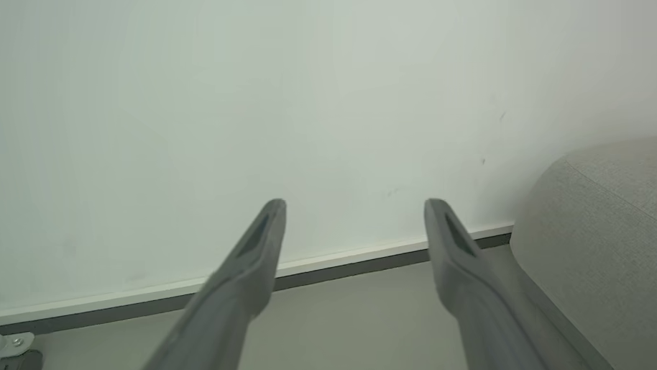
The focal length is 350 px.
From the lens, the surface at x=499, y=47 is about 22 inches away.
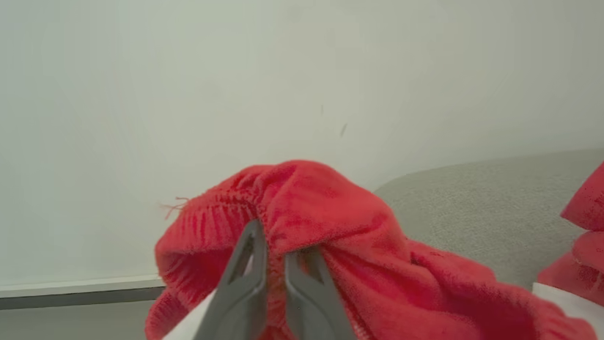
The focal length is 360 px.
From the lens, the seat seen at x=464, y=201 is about 15 inches away.
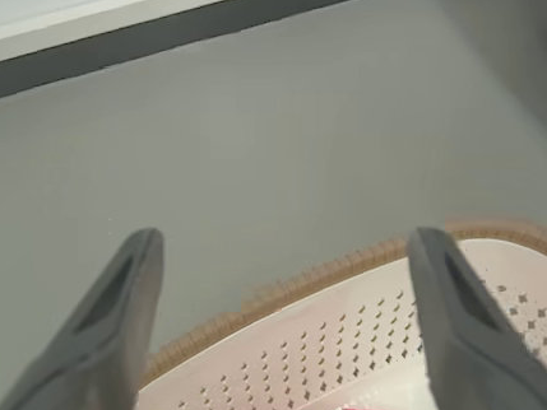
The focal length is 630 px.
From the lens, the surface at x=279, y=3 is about 24 inches away.
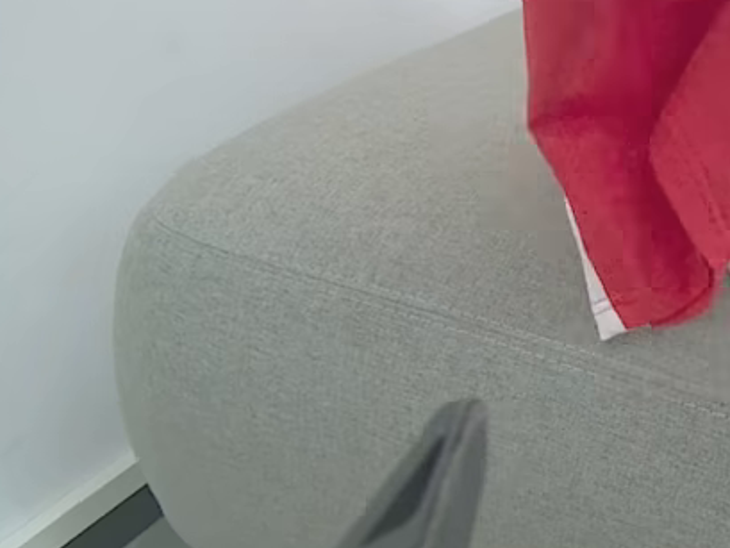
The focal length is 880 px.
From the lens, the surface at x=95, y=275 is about 26 inches away.
